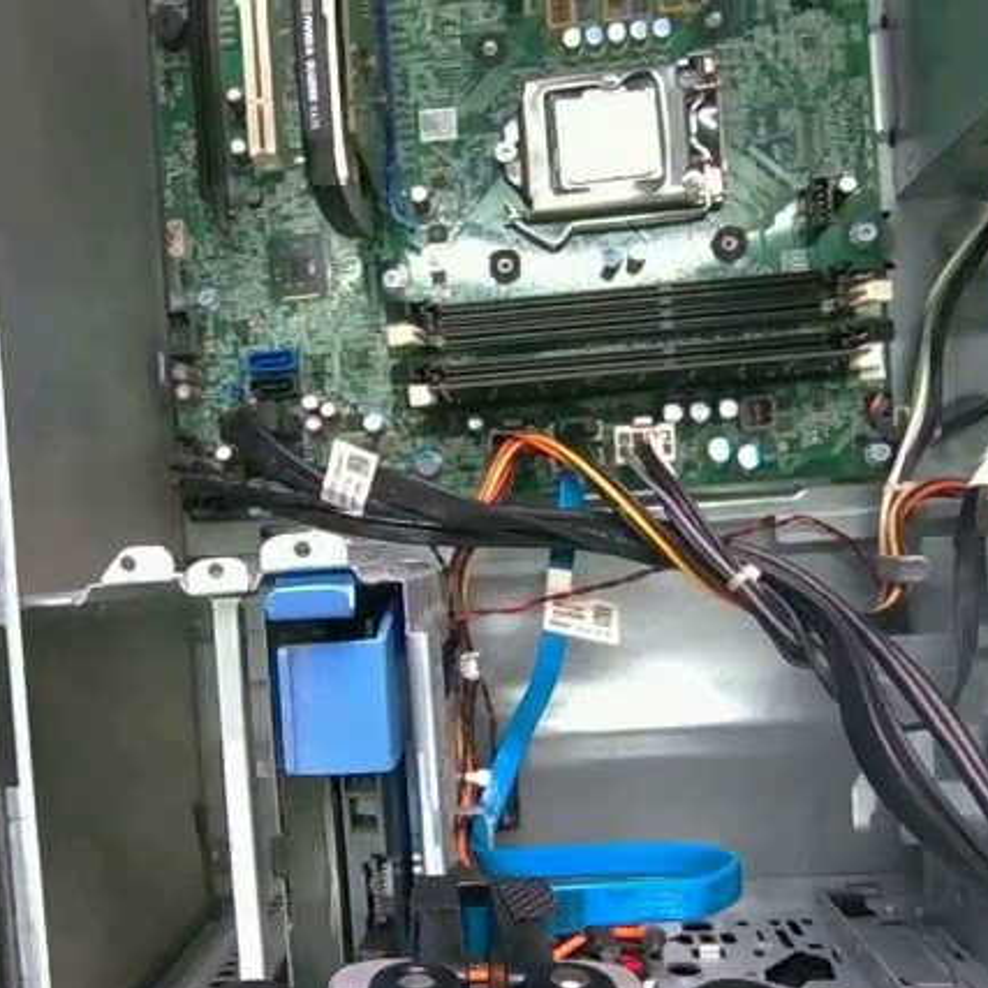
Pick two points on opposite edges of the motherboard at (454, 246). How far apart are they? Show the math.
Actual size ~ 24.5 cm
Edges: (165, 246), (885, 246)
Apparent size = 885 - 165 = 720 px
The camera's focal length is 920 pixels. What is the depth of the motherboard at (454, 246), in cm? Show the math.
Depth = focal length * actual size / apparent size = 920 * 24.5 / 720 = 31.3 cm
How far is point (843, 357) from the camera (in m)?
0.28
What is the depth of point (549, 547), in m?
0.26
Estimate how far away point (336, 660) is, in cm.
18.1
